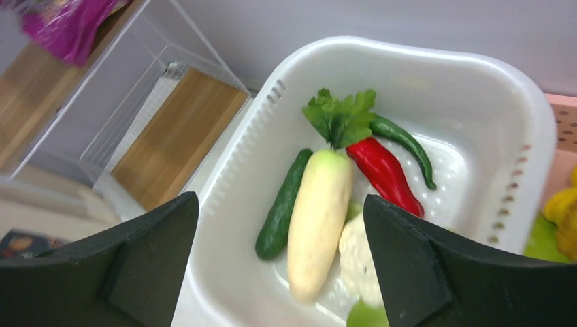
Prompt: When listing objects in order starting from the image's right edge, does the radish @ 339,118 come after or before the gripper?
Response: Before.

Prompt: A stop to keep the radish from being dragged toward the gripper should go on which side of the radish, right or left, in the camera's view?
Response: Left.

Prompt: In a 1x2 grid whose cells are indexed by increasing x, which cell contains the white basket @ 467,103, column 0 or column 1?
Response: Column 1.

